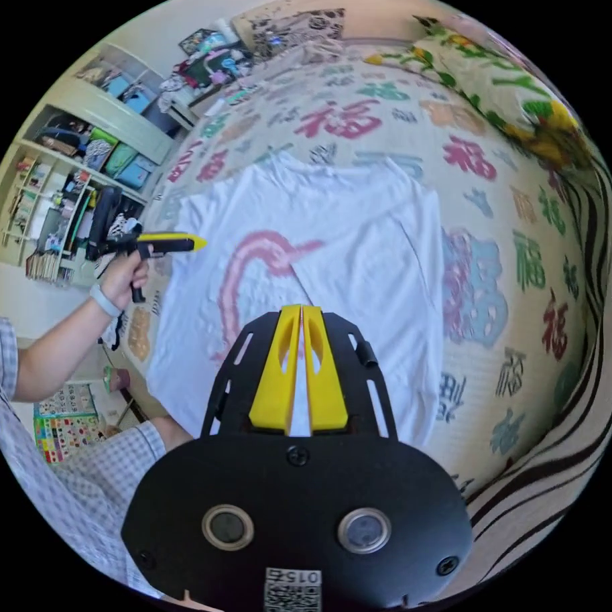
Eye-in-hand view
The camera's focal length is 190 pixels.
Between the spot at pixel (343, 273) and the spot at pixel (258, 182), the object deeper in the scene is the spot at pixel (258, 182).
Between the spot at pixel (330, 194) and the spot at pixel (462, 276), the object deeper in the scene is the spot at pixel (330, 194).
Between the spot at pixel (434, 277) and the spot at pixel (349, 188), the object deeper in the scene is the spot at pixel (349, 188).
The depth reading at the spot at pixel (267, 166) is 30.9 cm.
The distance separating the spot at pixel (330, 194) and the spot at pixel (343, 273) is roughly 12.9 cm.
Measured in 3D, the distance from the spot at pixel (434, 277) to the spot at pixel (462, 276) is 4.2 cm.
